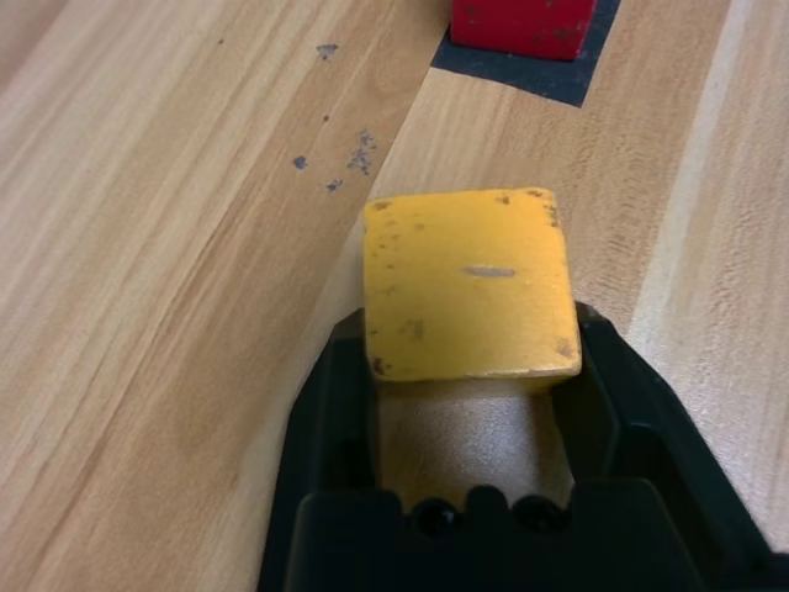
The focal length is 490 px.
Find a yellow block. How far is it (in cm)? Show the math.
Location: (470, 296)
Opposite edges: (365, 291), (569, 284)
Size in pixels = sqrt((569 - 365)**2 + (291 - 284)**2) = 204 px
True size ~ 4.1 cm
Depth = focal length * true size / size in pixels = 490 * 4.1 / 204 = 9.8 cm
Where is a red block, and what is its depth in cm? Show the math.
Location: (524, 27)
Opposite edges: (451, 30), (586, 30)
Size in pixels = 586 - 451 = 135 px
True size ~ 3.9 cm
Depth = focal length * true size / size in pixels = 490 * 3.9 / 135 = 14.2 cm
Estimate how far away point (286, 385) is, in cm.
13.2
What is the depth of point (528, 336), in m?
0.095
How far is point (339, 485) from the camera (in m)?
0.078
